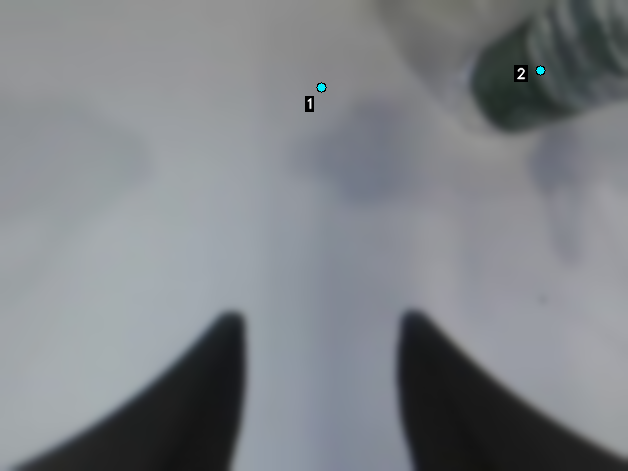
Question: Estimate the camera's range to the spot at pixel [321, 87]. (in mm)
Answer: Somewhere near 307 millimeters.

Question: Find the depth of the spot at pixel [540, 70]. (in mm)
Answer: Estimated at 236 millimeters.

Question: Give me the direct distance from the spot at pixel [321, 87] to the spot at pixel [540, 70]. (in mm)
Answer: Around 127 millimeters, point to point.

